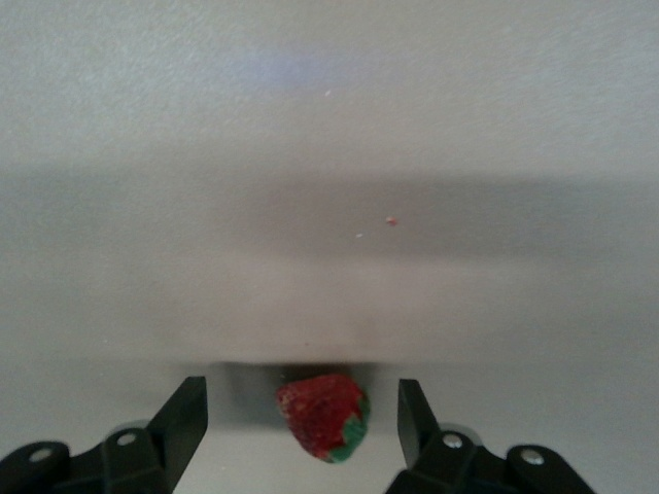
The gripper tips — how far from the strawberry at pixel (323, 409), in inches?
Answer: 0.8 in
